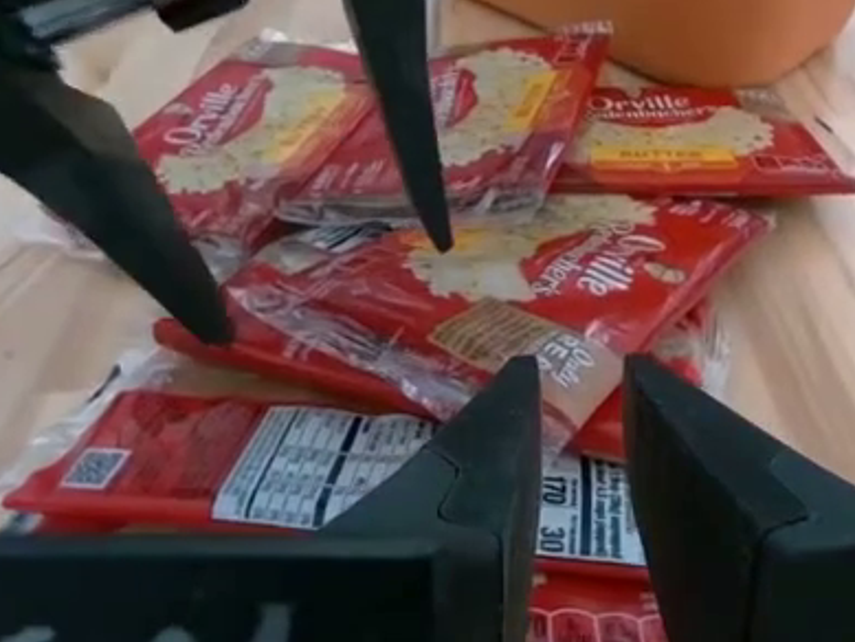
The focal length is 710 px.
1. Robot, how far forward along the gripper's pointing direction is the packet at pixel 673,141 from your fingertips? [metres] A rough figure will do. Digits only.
0.22
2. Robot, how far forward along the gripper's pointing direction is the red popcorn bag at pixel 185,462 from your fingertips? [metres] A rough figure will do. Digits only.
0.05
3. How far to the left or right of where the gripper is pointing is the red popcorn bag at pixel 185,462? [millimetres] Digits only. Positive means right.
-93
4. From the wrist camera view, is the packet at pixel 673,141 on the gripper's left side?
No.
